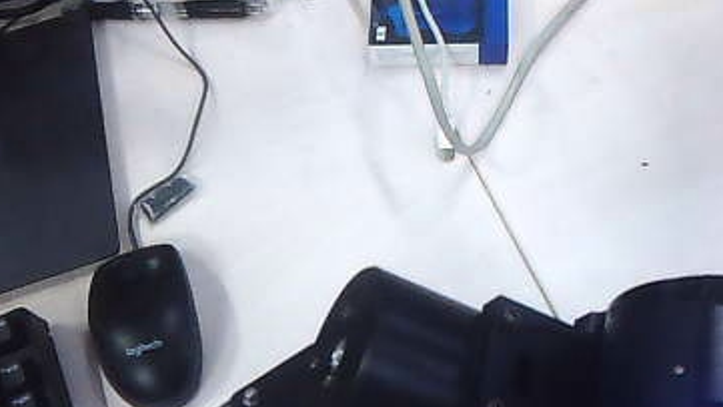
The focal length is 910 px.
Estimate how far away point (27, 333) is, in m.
0.53
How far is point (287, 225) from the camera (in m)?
0.59
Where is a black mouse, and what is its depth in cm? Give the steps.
Position in the image: (145, 327)
Edges: (95, 344), (197, 321)
Size in the image = sqrt((197 - 95)^2 + (344 - 321)^2) = 105 px
Real size ≈ 5.8 cm
Depth = focal length * real size / size in the image = 910 * 5.8 / 105 = 50.3 cm
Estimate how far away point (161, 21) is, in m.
0.69
